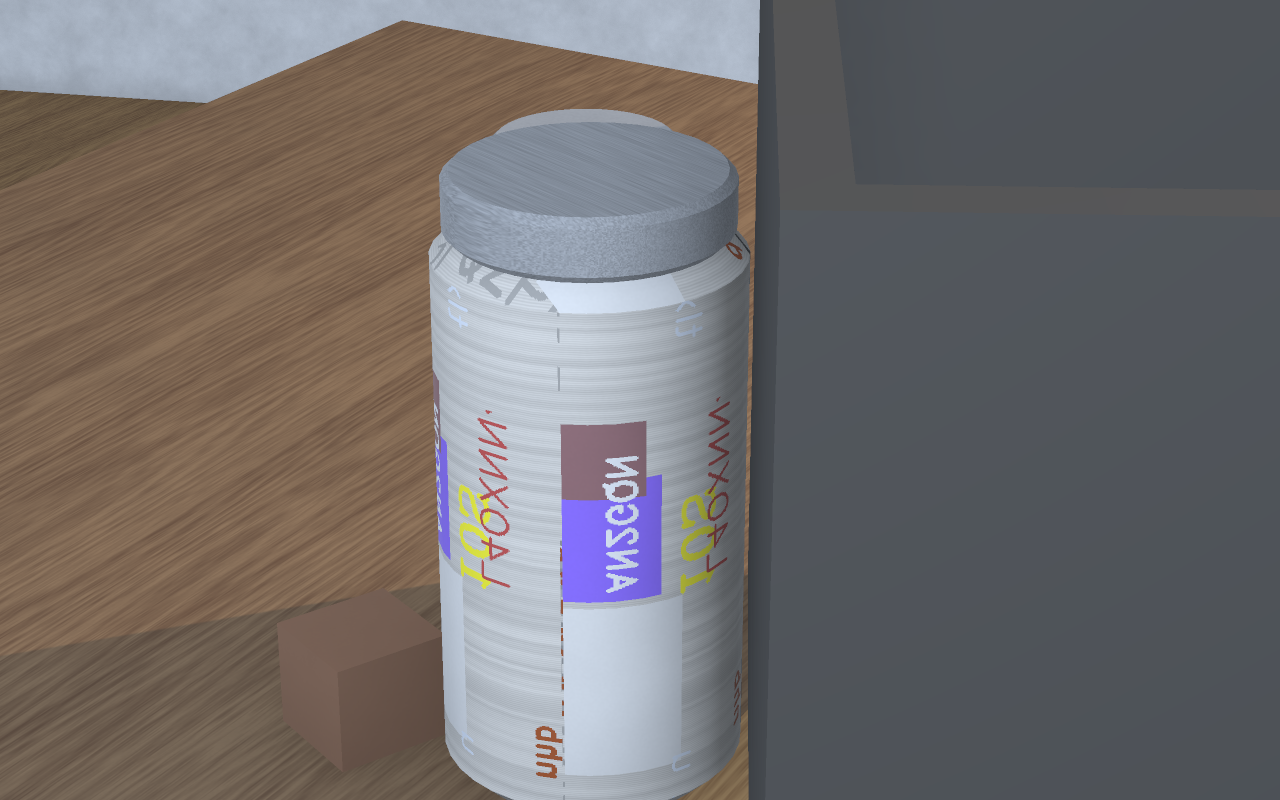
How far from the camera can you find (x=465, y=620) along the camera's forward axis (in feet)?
1.988

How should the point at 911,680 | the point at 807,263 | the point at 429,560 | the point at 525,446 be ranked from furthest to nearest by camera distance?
the point at 429,560 > the point at 525,446 > the point at 911,680 > the point at 807,263

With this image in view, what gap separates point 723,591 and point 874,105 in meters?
0.136

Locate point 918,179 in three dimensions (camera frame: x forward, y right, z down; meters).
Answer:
(0.667, 0.071, -0.056)

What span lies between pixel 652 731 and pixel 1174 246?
270 millimetres

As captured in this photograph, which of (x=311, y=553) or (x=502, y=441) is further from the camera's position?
(x=311, y=553)

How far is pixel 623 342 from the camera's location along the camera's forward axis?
562 millimetres

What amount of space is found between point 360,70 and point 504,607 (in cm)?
59.1

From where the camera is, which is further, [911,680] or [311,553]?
[311,553]

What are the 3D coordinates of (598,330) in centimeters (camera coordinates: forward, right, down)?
(56.0, -0.9, -1.5)

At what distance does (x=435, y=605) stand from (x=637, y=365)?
0.556ft

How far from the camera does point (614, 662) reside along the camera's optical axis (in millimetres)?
595

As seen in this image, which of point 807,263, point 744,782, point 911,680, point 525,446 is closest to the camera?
point 807,263

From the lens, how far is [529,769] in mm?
609

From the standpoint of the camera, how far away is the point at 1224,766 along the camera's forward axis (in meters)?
0.399

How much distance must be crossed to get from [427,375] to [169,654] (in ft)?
0.614

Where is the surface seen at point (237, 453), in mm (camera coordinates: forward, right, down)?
(798, -122, 16)

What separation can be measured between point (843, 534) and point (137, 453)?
452 mm

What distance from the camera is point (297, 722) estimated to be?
2.138 feet

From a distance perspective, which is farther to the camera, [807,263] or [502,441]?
[502,441]

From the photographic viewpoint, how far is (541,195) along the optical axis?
566mm

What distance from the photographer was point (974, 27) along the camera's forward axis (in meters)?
0.650

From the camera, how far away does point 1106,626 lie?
39.0 cm
